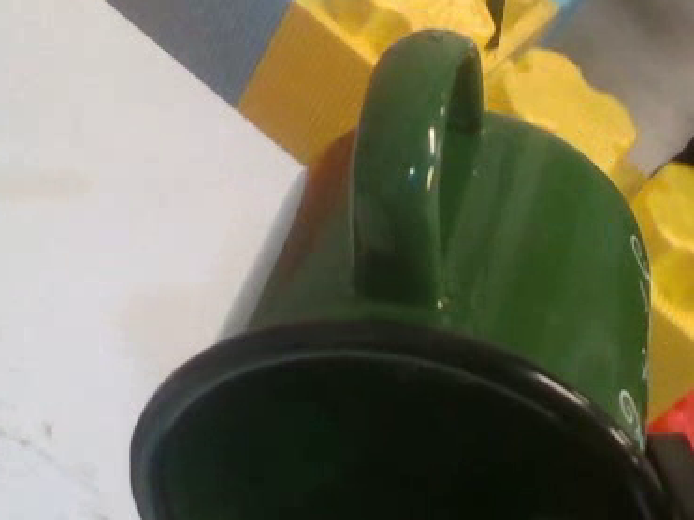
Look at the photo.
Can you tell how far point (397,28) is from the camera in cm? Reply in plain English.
Maybe 91.1 cm.
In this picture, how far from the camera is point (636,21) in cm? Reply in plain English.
I'd say 252.8 cm.
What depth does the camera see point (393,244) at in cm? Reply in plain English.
That's 14.7 cm.
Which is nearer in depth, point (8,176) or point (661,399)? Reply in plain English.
Closer: point (8,176)
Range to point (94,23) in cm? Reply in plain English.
Approximately 63.0 cm.
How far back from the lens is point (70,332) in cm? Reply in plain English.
I'd say 50.0 cm.
